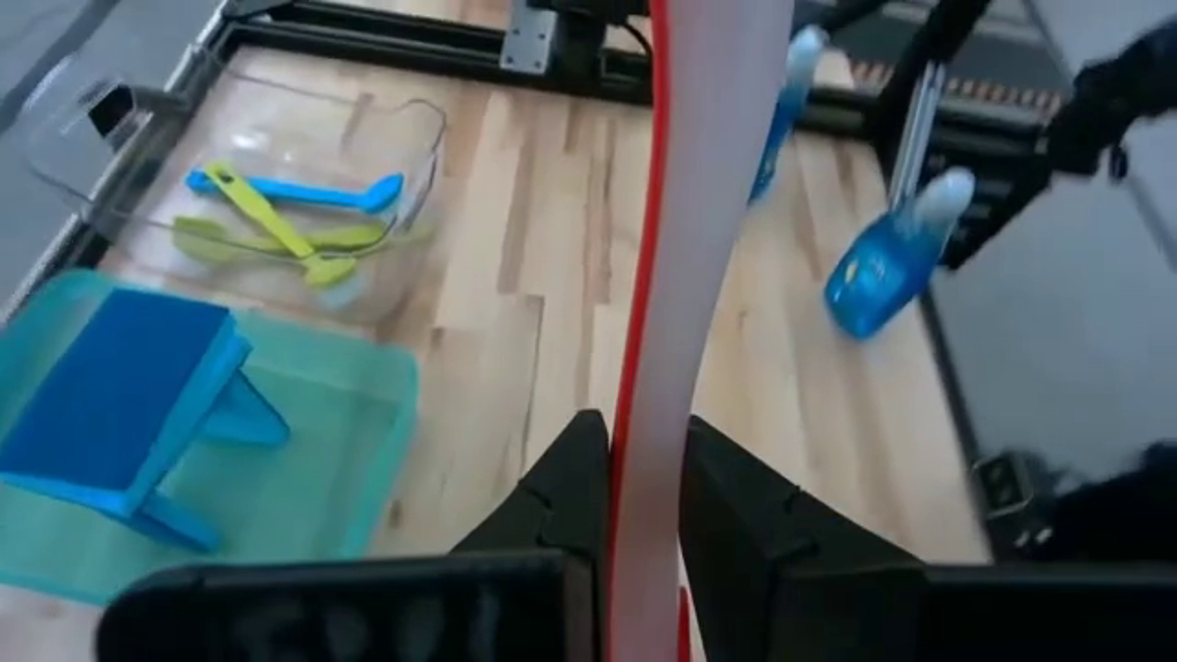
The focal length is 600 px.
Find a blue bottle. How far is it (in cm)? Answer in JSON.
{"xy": [879, 276], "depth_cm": 49.7}
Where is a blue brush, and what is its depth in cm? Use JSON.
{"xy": [374, 201], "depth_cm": 52.6}
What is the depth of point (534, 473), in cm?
8.0
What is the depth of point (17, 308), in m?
0.432
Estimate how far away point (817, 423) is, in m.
0.494
